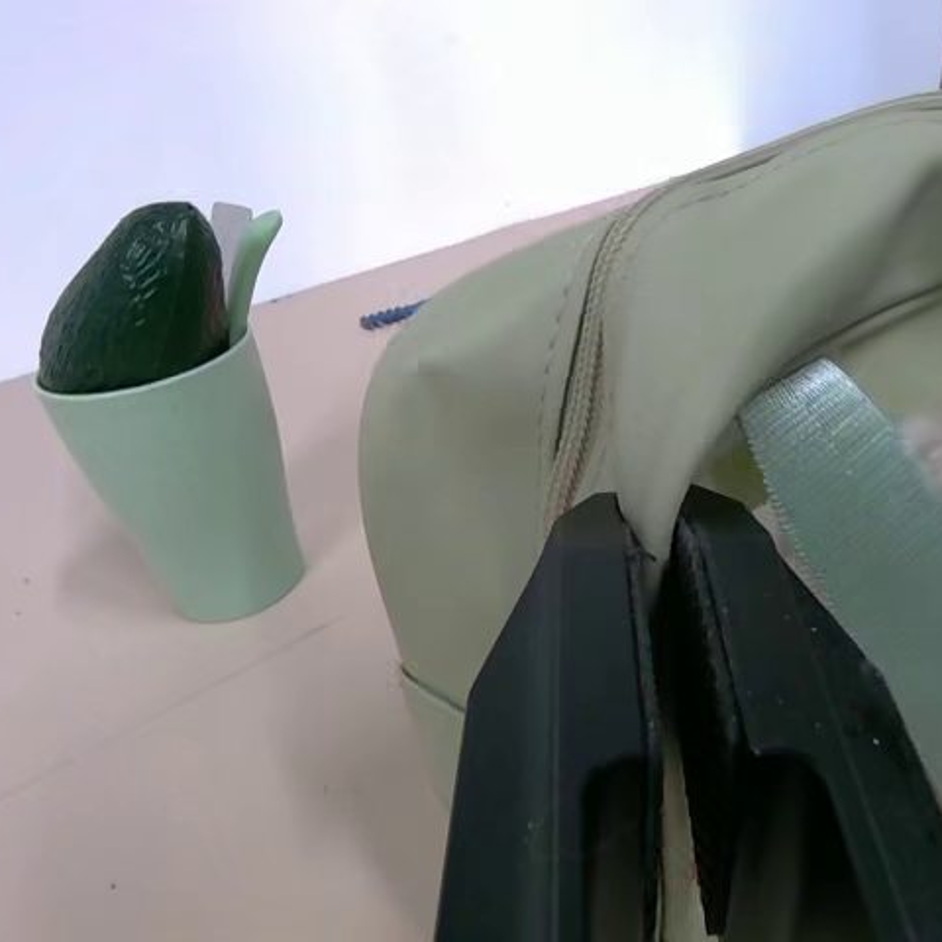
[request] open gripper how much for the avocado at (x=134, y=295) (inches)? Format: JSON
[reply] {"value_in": 2.1}
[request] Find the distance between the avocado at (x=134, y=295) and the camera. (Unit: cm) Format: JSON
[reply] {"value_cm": 24.6}
